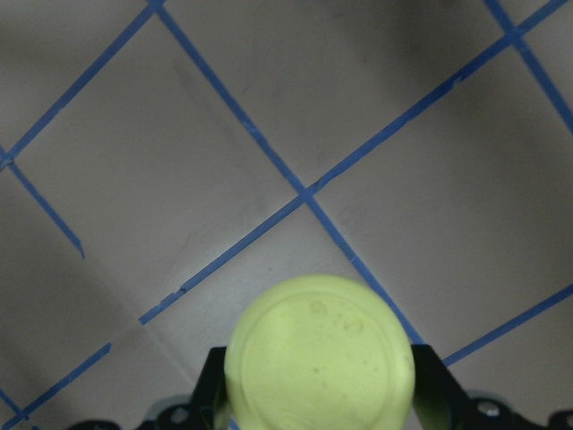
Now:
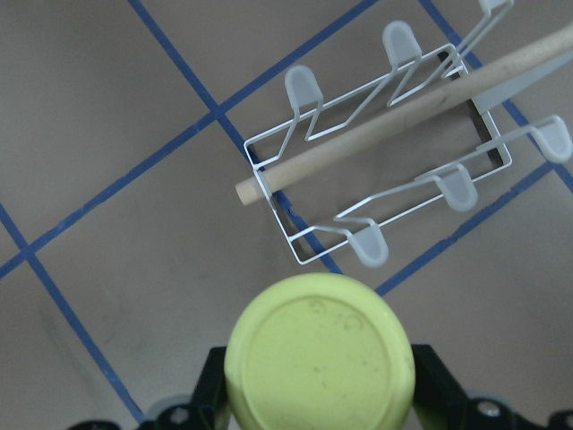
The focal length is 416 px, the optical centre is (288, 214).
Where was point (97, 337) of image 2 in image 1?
[231, 89]
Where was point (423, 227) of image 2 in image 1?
out of view
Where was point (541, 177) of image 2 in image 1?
out of view
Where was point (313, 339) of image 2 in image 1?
moved
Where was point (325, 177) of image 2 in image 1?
out of view
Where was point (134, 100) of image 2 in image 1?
out of view
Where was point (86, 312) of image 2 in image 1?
[218, 64]
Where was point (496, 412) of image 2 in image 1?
on the gripper
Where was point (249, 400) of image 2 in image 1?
moved
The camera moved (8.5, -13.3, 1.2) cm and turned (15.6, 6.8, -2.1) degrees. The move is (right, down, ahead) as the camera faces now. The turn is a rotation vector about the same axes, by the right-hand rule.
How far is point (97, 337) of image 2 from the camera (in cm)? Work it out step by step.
In image 1: (231, 89)
Lens distortion: small
With the camera's turn undone = (231, 89) rotated by (-15.6, -6.8, 2.1) degrees = (186, 202)
Parallax in y = 202 - 337 = -135 px
Pixels from centre = 202 - 214 = -12 px
Depth = (focal length * move down - pixels from centre * move ahead) / parallax = (416 * (-13.3) - (-12) * 1.2) / (-135) = (-5532.8 - (-14.4)) / (-135) = -5518.4 / (-135) = 40.9 cm
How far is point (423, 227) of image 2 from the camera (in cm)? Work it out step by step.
In image 1: out of view, so can't triangulate
Depth ~ 40.8 cm
